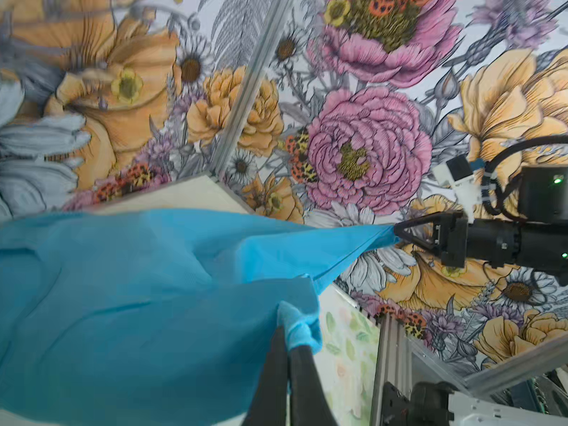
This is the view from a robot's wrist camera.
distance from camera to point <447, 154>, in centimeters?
56.0

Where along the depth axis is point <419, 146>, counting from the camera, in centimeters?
57.9

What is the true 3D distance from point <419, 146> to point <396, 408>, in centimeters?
56.1

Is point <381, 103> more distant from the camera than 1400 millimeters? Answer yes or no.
no

